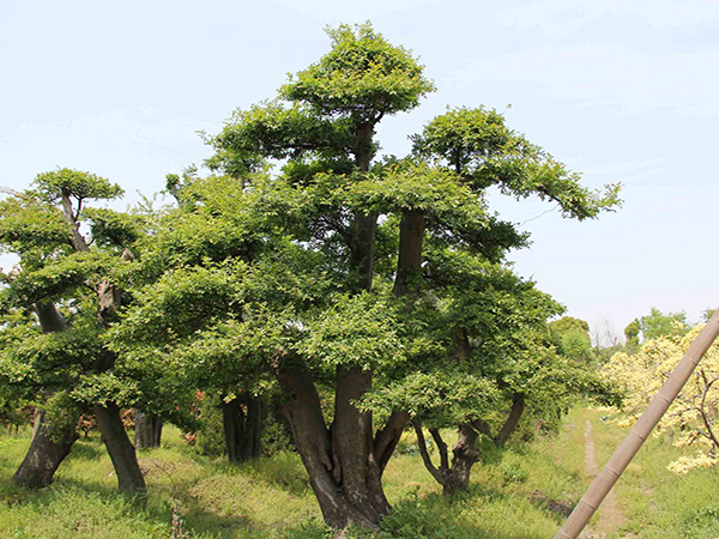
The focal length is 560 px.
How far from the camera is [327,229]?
1160 centimetres

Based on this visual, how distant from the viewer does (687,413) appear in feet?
43.4

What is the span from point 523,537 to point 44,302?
12.0m

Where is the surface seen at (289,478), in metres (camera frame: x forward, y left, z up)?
(18.07, 2.24, -6.69)

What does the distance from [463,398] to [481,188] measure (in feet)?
12.5

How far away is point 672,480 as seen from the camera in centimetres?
1684

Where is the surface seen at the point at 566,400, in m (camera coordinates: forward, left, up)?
(12.74, -4.67, -2.96)

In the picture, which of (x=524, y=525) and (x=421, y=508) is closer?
(x=421, y=508)

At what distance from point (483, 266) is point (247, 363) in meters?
5.27

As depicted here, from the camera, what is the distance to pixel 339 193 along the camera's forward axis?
388 inches

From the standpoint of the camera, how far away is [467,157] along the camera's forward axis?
10.4 m

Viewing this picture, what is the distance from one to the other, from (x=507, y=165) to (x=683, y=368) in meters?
4.74

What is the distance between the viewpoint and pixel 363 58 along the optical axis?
10.7 m

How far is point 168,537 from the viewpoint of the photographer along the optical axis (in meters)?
11.6

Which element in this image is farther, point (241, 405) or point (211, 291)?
point (241, 405)

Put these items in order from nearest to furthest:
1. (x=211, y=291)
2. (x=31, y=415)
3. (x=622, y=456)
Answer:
(x=622, y=456) → (x=211, y=291) → (x=31, y=415)

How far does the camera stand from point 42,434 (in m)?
14.6

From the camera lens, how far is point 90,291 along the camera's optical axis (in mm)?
14898

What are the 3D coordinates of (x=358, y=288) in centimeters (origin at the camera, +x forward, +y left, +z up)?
(1101, 1, -36)

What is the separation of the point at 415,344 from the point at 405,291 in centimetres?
179

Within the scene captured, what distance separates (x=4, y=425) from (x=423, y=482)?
25400mm

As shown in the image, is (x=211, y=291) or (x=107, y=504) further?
(x=107, y=504)

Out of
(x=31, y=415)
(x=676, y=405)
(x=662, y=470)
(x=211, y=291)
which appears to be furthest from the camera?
(x=31, y=415)
